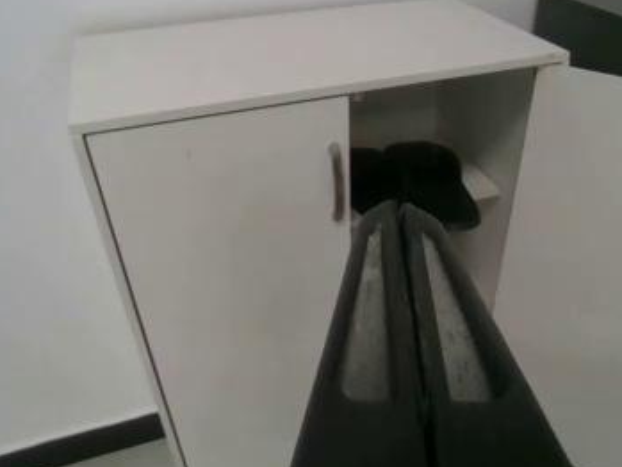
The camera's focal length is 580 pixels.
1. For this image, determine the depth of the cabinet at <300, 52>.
From the lens, the cabinet at <300, 52> is about 21.6 inches away.
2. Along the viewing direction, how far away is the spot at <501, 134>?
Relative to the camera, the spot at <501, 134> sits at a depth of 25.9 inches.
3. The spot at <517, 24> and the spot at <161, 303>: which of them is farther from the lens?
Comparing the spot at <161, 303> and the spot at <517, 24>, the more distant object is the spot at <517, 24>.
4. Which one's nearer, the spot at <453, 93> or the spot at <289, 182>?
Between the spot at <453, 93> and the spot at <289, 182>, the one more in the foreground is the spot at <289, 182>.
